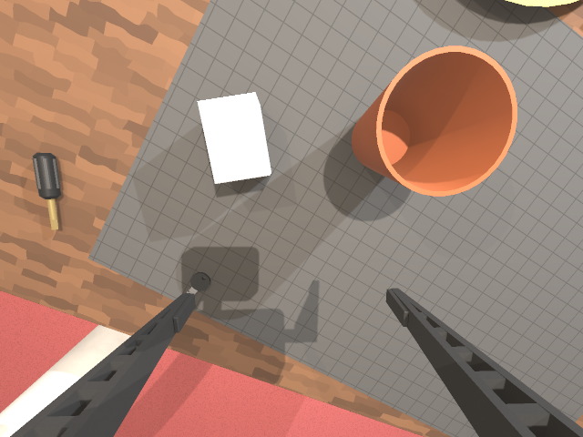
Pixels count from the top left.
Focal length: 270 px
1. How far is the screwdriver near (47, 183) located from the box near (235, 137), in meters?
approximately 0.185 m
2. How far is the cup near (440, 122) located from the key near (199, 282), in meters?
approximately 0.270 m
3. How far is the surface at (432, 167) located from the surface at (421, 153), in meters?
approximately 0.031 m
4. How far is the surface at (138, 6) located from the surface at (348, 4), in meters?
approximately 0.184 m
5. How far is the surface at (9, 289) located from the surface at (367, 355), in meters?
approximately 0.394 m
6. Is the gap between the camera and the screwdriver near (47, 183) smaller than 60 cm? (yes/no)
yes
